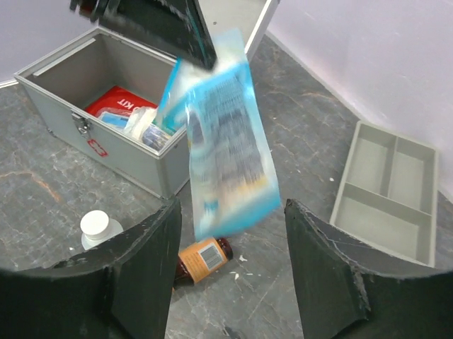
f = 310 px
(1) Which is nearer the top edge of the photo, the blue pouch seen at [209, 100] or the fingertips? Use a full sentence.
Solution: The blue pouch seen at [209, 100] is closer to the top edge than the fingertips.
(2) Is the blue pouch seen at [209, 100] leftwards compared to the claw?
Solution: yep
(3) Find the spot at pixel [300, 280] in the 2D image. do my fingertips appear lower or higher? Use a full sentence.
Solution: The fingertips are higher in the 2D image.
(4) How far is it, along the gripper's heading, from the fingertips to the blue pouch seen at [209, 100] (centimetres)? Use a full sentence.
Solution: Only counting the approach direction, the blue pouch seen at [209, 100] is forward of the fingertip plane by 9.9 centimetres.
